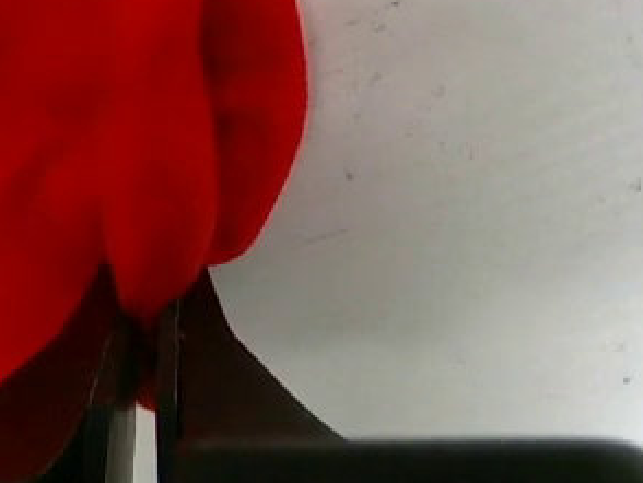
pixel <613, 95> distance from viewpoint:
124 millimetres
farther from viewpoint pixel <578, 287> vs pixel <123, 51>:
pixel <578, 287>
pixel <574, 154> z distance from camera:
129 millimetres
